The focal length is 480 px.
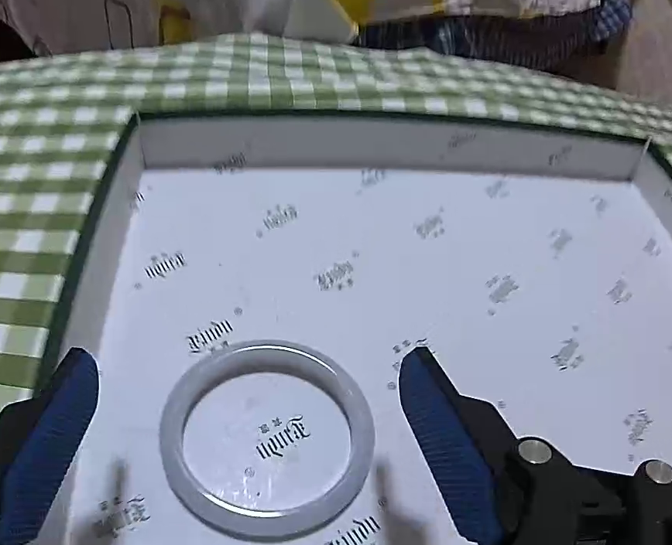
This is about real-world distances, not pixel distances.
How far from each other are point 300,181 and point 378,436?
138 mm

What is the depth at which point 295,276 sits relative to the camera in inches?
7.90

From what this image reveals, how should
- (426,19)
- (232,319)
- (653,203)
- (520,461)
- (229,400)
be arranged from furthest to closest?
(426,19) → (653,203) → (232,319) → (229,400) → (520,461)

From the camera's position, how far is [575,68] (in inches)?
58.53

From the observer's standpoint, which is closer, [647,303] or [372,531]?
[372,531]

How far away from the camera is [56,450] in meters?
0.080

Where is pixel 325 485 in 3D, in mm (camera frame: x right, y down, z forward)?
(-1, 68, 143)

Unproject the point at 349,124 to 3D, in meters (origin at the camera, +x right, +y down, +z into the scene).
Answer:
(0.008, -0.076, 0.239)

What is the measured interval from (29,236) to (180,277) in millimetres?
85

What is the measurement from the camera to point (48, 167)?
0.762 ft

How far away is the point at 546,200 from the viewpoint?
26.0 centimetres

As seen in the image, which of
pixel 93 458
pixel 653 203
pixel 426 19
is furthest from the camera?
pixel 426 19

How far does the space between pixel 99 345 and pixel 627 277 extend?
258 mm

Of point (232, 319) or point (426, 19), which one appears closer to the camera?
point (232, 319)

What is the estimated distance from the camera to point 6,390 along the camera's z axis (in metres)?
0.145

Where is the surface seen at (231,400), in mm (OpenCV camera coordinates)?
(-35, 45, 159)

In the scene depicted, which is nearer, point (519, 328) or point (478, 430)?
point (478, 430)

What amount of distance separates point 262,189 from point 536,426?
169 millimetres

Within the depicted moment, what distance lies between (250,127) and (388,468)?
6.78 inches

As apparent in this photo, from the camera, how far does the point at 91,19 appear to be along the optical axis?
2.265 feet

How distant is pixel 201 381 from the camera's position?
158 mm

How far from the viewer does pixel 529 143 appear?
261 millimetres

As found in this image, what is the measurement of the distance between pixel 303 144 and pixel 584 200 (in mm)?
177
